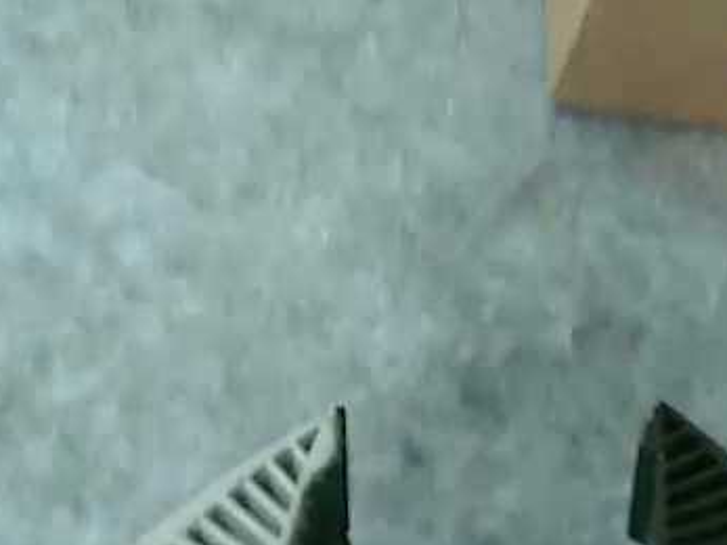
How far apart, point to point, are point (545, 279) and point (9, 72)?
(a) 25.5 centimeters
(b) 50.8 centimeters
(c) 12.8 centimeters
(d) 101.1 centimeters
c
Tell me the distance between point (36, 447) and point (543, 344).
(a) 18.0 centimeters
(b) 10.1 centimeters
b
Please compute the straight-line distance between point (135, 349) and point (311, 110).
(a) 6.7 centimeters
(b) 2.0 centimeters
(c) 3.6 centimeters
a
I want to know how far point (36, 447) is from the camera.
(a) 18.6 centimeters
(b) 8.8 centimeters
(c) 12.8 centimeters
a
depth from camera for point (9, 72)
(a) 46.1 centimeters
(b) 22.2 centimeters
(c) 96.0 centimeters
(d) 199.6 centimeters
b
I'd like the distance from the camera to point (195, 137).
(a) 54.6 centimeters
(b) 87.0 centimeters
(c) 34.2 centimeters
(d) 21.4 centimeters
d
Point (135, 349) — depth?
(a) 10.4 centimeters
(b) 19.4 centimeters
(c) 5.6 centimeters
b
